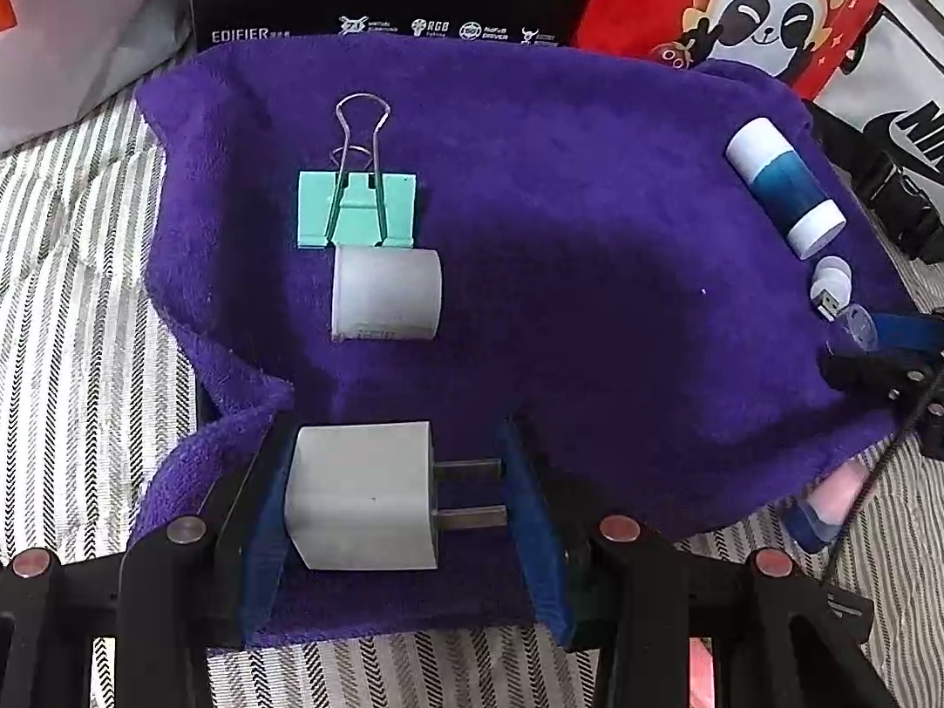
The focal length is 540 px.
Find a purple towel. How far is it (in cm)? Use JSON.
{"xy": [585, 227], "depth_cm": 21.4}
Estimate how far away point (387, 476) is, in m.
0.100
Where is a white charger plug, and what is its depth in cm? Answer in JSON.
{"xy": [363, 497], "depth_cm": 9.7}
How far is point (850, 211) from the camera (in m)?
0.222
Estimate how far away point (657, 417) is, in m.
0.171
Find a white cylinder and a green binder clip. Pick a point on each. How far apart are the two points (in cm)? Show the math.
White cylinder: at (386, 294), depth ≈ 15.3 cm
Green binder clip: at (358, 205), depth ≈ 18.3 cm
Difference across the image ≈ 3.2 cm
Depth difference = 18.3 - 15.3 = 3.0 cm
Straight-line distance = √(difference across the image² + depth difference²) = √(3.2² + 3.0²) = 4.4 cm
